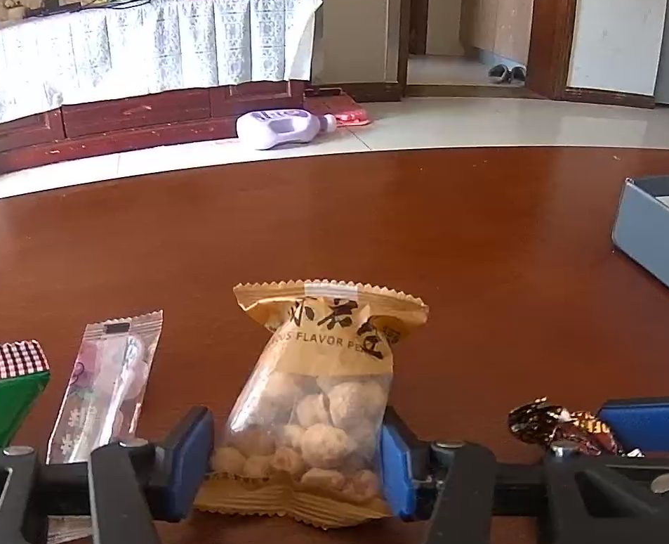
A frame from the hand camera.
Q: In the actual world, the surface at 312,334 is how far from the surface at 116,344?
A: around 10.4 centimetres
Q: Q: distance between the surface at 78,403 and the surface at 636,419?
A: around 20.7 centimetres
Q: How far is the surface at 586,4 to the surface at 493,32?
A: around 94.1 centimetres
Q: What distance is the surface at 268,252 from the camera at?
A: around 28.8 centimetres
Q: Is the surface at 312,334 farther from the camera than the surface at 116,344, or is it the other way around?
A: the surface at 116,344
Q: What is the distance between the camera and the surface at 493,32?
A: around 337.8 centimetres
